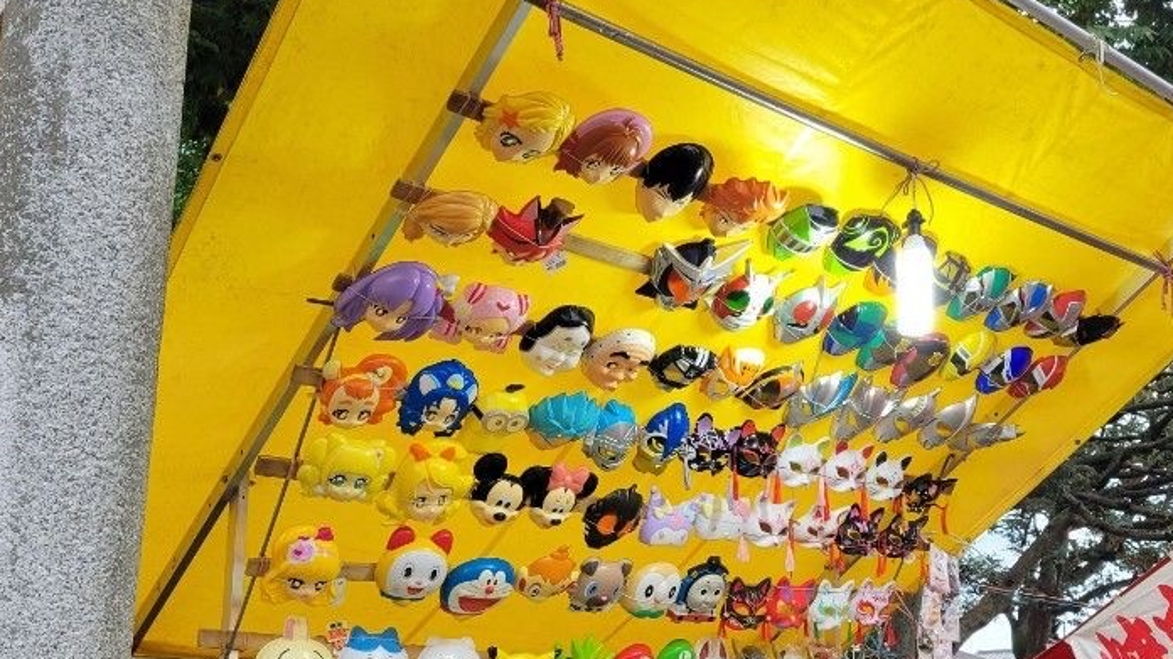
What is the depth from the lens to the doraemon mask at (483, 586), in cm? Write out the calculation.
Edges: (440, 588), (515, 588)
Actual span across the line of sight ≈ 31.3 cm
Span in pixels = 515 - 440 = 75 px
Focal length ≈ 1310 px
Depth = focal length * actual span / span in pixels = 1310 * 31.3 / 75 = 546.7 cm
